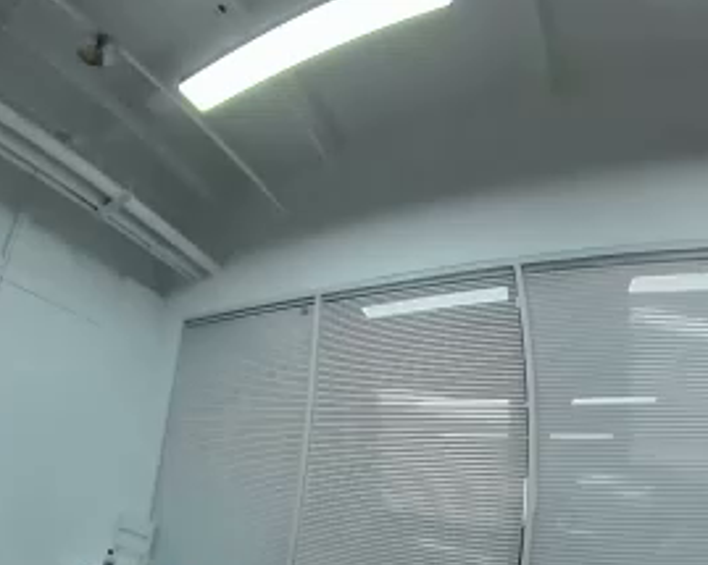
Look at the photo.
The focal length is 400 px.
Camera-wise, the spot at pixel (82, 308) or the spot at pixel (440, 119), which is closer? The spot at pixel (82, 308)
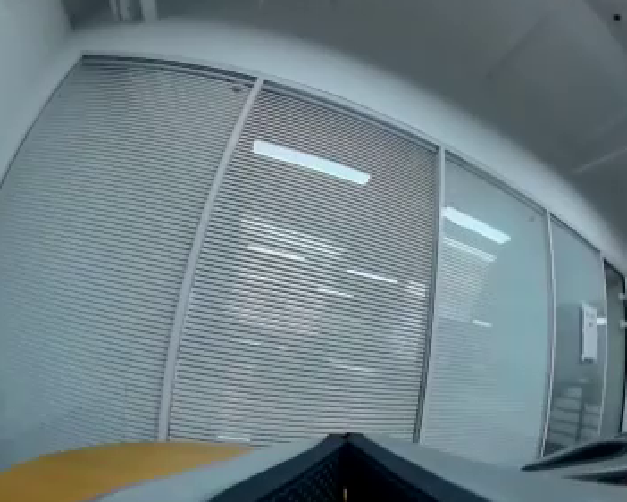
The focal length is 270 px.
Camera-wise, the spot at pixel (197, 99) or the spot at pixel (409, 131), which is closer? The spot at pixel (197, 99)
